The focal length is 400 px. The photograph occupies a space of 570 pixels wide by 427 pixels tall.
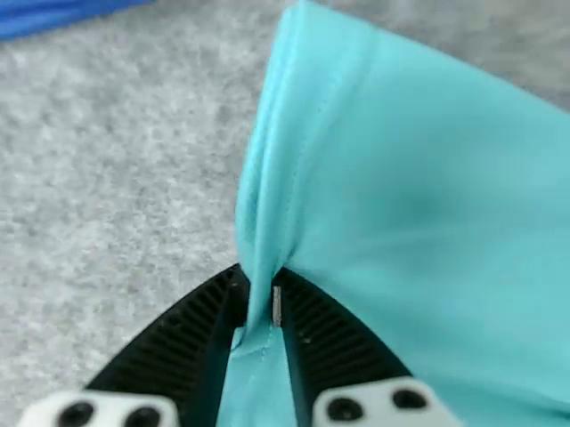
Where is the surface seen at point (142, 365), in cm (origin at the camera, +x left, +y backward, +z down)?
(2.8, -8.6, 3.3)

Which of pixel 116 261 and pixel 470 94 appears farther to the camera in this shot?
pixel 116 261

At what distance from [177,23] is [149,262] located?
2.85 inches

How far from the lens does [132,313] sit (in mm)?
140

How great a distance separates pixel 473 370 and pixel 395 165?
0.256 feet

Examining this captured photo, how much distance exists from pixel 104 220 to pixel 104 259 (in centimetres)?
1.5

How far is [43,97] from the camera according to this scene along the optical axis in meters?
0.105

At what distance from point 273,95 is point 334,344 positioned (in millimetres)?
62

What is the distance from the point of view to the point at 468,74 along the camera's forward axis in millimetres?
103

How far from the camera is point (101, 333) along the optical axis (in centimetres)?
14.5

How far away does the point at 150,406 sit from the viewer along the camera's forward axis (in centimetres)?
7.2

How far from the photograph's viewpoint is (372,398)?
75mm

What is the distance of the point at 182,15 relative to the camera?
0.097 meters

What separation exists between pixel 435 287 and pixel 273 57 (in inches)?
3.42

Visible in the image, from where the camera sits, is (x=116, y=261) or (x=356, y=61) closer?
(x=356, y=61)

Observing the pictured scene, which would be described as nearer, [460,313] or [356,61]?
[356,61]

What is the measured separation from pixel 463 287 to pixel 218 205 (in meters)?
0.082

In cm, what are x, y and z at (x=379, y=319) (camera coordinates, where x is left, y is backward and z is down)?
(-3.5, -13.3, 3.6)

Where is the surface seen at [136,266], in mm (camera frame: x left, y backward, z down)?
(44, -131, 19)

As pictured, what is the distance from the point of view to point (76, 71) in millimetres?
102

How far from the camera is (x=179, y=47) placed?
10.0cm
